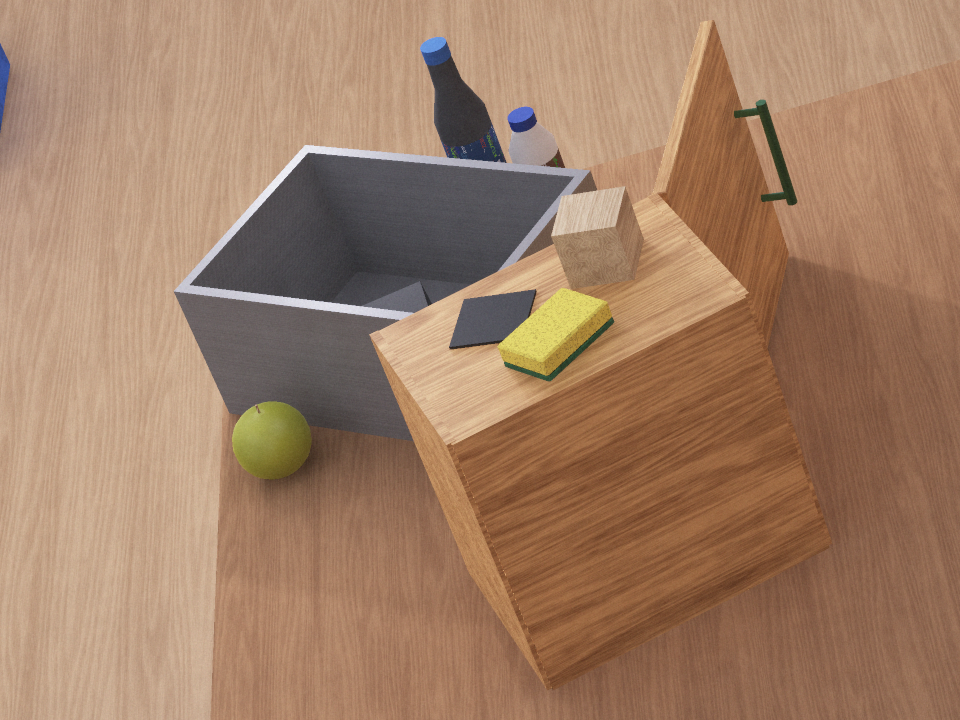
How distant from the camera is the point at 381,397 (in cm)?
345.4

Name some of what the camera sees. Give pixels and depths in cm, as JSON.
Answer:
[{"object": "block", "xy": [597, 237], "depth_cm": 301.6}]

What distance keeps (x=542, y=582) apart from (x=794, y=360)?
478 millimetres

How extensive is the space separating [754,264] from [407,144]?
6.035ft

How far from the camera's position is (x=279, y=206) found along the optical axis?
3.632 m

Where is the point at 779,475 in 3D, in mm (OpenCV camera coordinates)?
(276, 106, 3074)

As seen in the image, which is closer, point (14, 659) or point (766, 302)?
point (766, 302)

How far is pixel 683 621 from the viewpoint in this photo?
3116mm

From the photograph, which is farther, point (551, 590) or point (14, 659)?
point (14, 659)

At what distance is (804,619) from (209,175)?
7.864 feet

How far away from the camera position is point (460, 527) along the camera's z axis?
3147 millimetres

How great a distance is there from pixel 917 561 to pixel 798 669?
0.163m

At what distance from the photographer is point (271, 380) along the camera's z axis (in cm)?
353.8

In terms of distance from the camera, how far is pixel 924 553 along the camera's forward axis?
3.088 meters

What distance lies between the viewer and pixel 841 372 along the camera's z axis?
3.341 metres

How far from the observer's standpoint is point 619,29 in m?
5.249

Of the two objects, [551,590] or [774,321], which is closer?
[551,590]

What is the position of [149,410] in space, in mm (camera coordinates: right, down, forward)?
(-478, 73, 4820)
